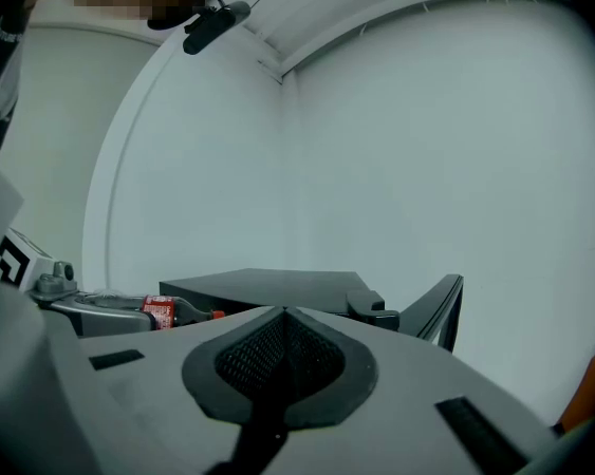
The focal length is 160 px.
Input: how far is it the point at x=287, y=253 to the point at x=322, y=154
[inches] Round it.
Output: 26
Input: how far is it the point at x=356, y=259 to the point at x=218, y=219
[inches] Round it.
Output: 28
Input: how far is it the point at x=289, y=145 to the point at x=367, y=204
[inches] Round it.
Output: 27
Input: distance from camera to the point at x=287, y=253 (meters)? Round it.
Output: 1.00
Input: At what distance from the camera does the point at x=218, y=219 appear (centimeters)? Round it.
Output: 70
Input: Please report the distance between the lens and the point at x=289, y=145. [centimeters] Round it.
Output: 103
